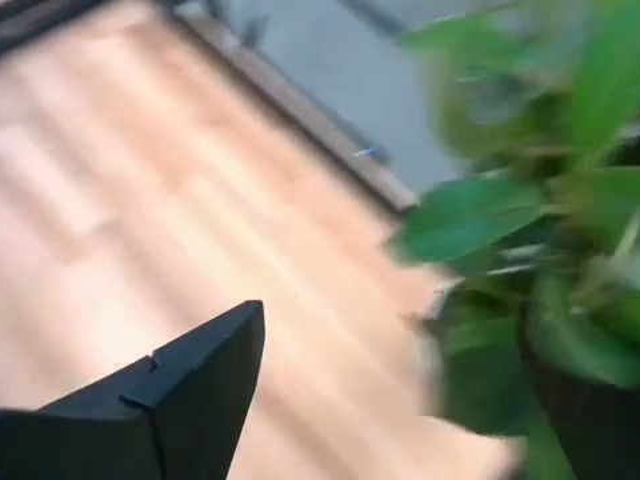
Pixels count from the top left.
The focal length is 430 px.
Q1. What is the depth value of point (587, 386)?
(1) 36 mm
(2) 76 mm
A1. 2

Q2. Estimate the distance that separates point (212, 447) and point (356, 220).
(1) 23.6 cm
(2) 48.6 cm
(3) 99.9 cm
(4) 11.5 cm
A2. 2

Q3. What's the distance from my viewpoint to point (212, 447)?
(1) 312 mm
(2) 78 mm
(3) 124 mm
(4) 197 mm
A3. 2

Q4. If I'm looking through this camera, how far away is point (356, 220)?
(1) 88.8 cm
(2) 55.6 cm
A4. 2

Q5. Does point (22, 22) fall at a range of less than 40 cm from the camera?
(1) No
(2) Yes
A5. 1

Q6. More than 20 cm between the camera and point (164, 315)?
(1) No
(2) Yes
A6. 2

